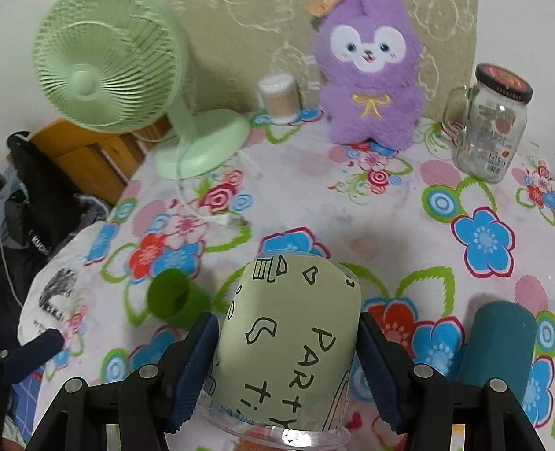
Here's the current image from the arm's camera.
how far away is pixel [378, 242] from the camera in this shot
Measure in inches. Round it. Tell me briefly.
10 inches, roughly.
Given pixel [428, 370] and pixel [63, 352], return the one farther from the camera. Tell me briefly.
Pixel [63, 352].
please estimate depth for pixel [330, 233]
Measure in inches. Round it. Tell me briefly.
I'd estimate 11 inches.
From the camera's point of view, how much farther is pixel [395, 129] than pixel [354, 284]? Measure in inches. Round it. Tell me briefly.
My estimate is 8 inches.
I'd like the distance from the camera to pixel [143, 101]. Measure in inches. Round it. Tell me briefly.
It's 10 inches away.
